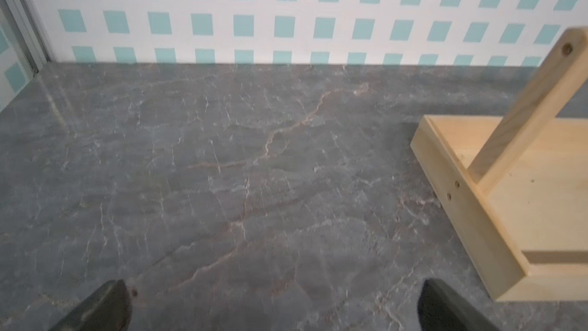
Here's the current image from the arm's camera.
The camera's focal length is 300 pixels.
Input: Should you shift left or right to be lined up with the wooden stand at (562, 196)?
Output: right
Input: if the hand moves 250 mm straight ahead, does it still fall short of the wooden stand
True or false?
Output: false
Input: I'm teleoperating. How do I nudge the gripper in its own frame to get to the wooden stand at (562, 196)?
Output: right 272 mm, then down 85 mm, then forward 155 mm
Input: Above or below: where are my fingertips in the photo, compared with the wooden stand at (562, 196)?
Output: below
